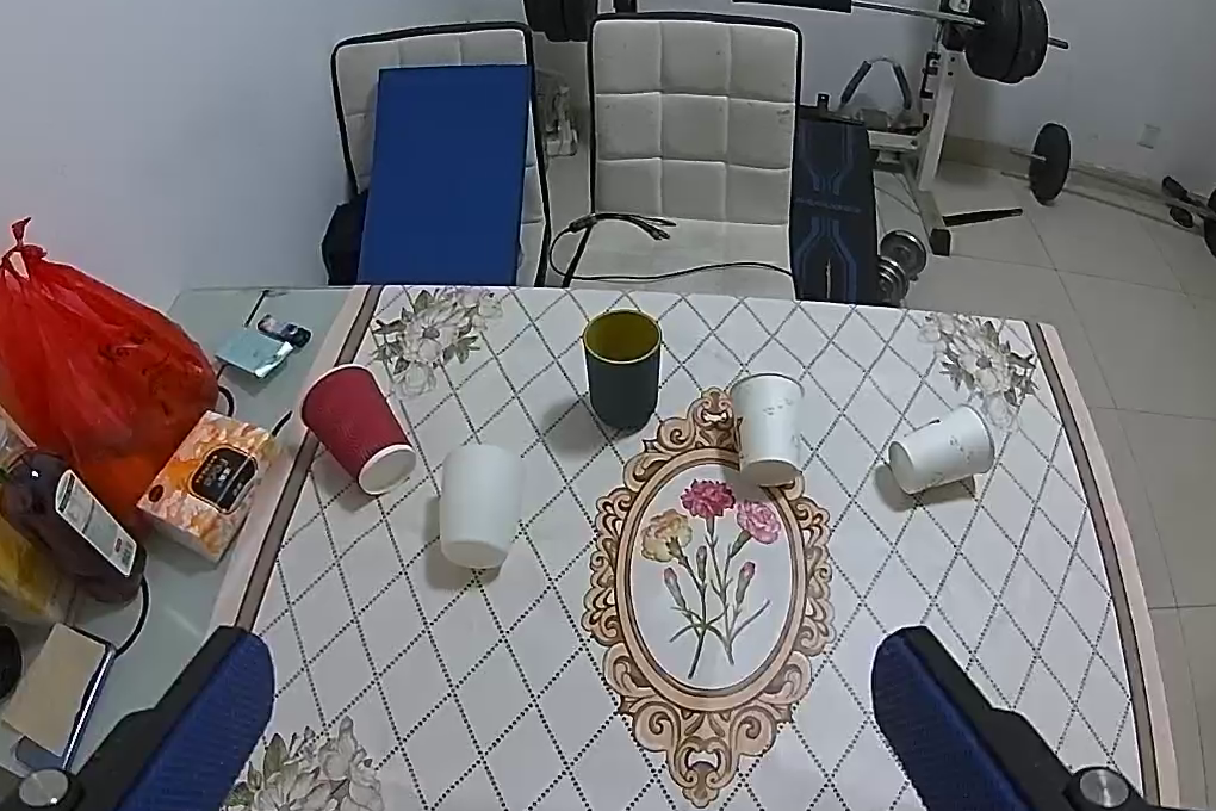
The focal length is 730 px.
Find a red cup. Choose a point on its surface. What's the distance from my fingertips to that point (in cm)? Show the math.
Where the fingertips would meet: pixel (568, 607), depth: about 13.1 cm
Red cup: pixel (353, 426), depth: about 67.8 cm
Ahead = object depth - fingertip depth = 67.8 - 13.1 = 54.7 cm
Right of the fingertips: about -20.6 cm
Down from the fingertips: about -2.6 cm
Distance = sqrt(ahead^2 + right^2 + down^2) = sqrt(54.7^2 + (-20.6)^2 + (-2.6)^2) = 58.5 cm
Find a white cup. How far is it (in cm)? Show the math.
Position in the image: (481, 503)
Edge pixels: (470, 572), (482, 443)
Apparent size = sqrt((482 - 470)^2 + (572 - 443)^2) = 130 px
True size: about 11.4 cm
Distance from the camera = focal length * true size / apparent size = 730 * 11.4 / 130 = 64.0 cm
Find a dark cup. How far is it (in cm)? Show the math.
Position in the image: (620, 367)
Edge pixels: (617, 307), (633, 433)
Apparent size = sqrt((633 - 617)^2 + (433 - 307)^2) = 127 px
True size: about 12.5 cm
Distance from the camera = focal length * true size / apparent size = 730 * 12.5 / 127 = 71.9 cm
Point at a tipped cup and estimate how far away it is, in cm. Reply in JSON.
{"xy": [943, 450], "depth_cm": 62.5}
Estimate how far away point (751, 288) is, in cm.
132.8
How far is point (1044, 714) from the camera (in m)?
0.498
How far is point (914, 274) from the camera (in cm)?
191.6
